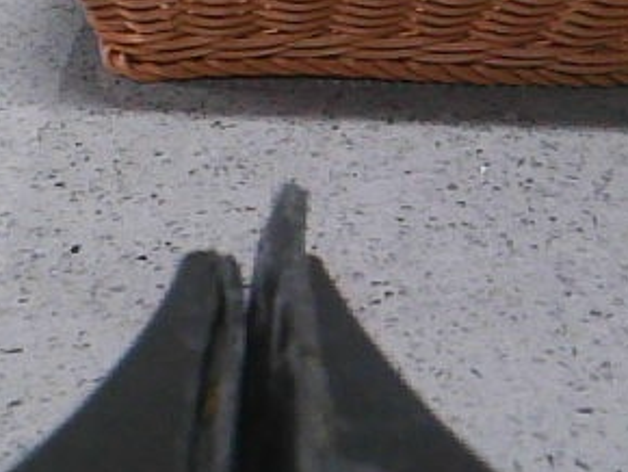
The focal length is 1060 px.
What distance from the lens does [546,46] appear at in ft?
0.99

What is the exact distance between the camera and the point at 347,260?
24.7 cm

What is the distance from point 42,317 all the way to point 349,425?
15.9 centimetres

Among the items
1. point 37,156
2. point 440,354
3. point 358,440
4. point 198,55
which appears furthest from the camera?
point 198,55

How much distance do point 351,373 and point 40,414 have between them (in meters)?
0.13

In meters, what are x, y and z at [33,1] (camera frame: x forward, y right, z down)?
(0.355, -0.097, -0.080)

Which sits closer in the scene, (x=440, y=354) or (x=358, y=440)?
(x=358, y=440)

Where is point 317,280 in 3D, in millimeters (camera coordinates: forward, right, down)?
(102, 0, 4)

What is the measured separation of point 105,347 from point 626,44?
0.18 meters

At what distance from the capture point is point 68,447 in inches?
2.87

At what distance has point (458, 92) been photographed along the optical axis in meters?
0.32

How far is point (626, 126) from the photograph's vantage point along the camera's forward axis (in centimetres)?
30.7

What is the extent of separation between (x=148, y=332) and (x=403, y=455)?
0.095 feet

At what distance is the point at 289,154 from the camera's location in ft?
0.93

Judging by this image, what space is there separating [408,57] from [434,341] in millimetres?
108

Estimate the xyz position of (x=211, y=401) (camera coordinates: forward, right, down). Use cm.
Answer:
(8.6, -0.8, 1.3)

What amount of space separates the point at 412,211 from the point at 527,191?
0.03 m

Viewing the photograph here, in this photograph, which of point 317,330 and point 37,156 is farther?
point 37,156

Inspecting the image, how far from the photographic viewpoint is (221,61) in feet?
1.00

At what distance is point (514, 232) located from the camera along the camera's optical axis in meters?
0.26

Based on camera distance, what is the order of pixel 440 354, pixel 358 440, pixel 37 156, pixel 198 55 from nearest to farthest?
1. pixel 358 440
2. pixel 440 354
3. pixel 37 156
4. pixel 198 55

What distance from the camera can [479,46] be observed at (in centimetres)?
30.1

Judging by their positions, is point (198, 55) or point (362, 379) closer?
point (362, 379)
